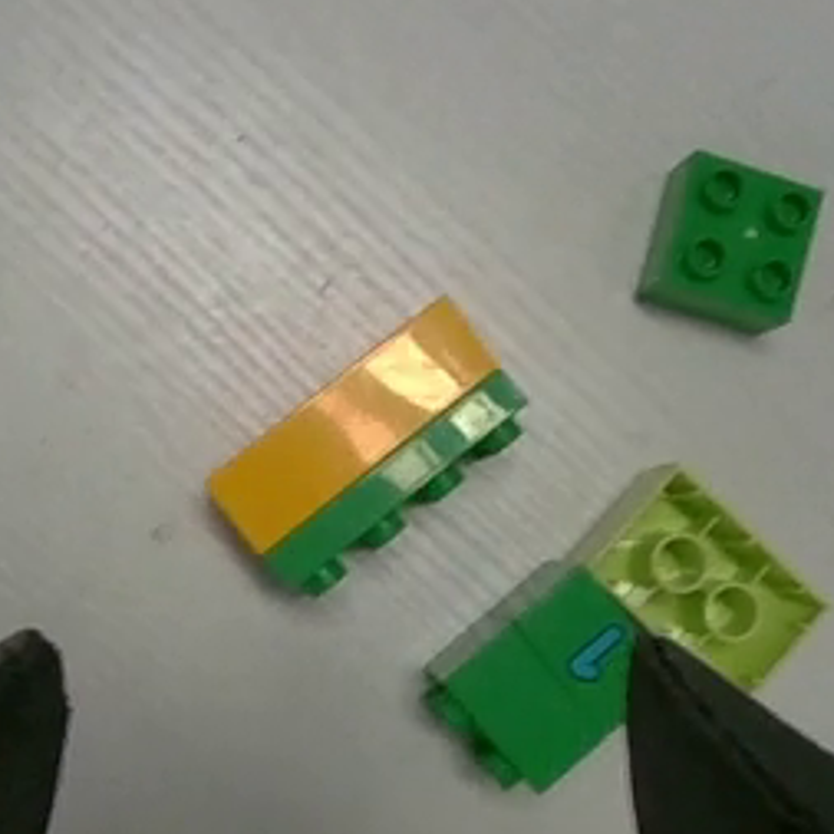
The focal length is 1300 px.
Suppose the lens faces north horizontally: is the small dark green brick at pixel (726, 242) more to the west or east of the image centre? -> east
Would turning the camera to the right make the small dark green brick at pixel (726, 242) drift toward the edge of the frame? -> no
